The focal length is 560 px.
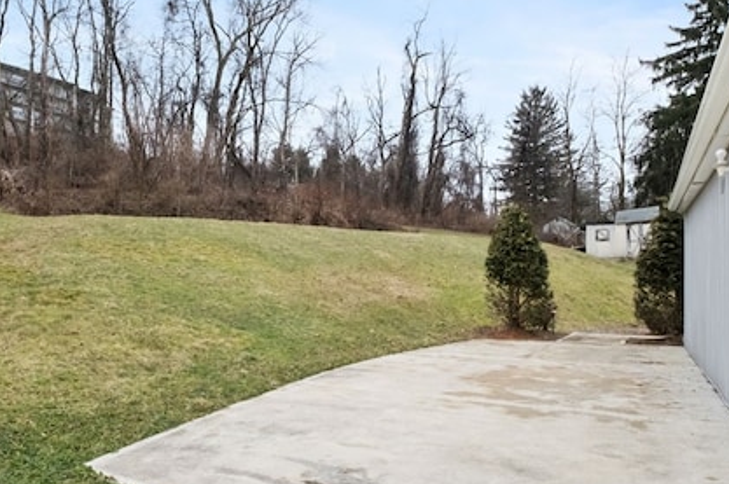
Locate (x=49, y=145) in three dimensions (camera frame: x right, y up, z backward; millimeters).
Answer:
(-10223, 3127, -17610)

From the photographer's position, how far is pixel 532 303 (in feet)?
33.4

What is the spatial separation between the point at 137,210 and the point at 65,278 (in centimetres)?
792

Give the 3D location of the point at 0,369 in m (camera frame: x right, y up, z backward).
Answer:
(-3.15, -1.10, -4.51)

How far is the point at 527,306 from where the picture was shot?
1020 cm

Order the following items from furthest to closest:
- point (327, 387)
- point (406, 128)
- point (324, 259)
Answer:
point (406, 128) > point (324, 259) > point (327, 387)

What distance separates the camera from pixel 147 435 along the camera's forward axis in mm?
3743

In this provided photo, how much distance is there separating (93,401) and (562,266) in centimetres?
1643

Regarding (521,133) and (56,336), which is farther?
(521,133)

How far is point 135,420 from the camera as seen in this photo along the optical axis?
13.3 feet

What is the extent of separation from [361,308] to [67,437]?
677 cm

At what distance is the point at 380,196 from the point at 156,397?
82.4ft

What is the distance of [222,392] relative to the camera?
4948 mm

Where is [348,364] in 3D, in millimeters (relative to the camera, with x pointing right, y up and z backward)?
(-199, -1463, -6634)

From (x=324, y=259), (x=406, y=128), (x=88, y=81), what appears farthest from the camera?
(x=406, y=128)

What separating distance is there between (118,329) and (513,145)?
3672cm

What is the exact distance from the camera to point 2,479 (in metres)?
2.85

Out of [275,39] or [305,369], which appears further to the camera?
[275,39]

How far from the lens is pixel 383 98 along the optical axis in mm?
33005

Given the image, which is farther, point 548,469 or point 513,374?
point 513,374

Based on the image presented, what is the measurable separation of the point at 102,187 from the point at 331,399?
42.6 ft

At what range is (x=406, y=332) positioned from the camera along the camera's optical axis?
366 inches

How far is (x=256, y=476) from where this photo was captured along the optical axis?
118 inches
